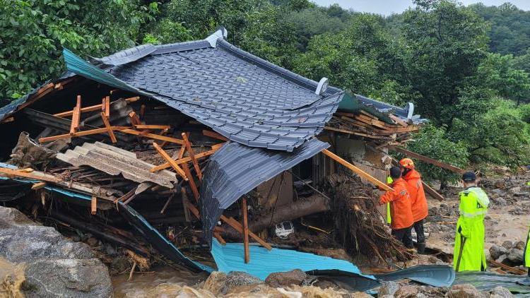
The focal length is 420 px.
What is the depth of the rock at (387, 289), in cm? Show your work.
Endpoints: (378, 289), (398, 289)
Actual size ≈ 22.4 cm
Size in the image = 398 - 378 = 20 px
Distance = focal length * actual size / size in the image = 420 * 22.4 / 20 = 470.4 cm
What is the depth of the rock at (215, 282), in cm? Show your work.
Endpoints: (224, 272), (213, 294)
Actual size ≈ 26.0 cm
Size in the image = sqrt((224 - 213)^2 + (294 - 272)^2) = 25 px
Distance = focal length * actual size / size in the image = 420 * 26.0 / 25 = 436.8 cm
